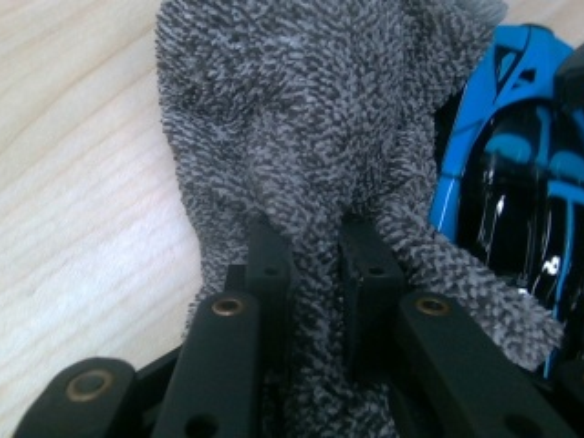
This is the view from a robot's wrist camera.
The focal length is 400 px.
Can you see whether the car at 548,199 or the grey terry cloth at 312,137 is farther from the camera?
the car
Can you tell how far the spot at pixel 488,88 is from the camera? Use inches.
4.7 in
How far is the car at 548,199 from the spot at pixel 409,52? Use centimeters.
5.7 cm
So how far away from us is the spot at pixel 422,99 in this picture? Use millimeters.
98 mm
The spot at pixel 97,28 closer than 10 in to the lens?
yep
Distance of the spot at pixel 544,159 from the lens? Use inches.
4.6 in
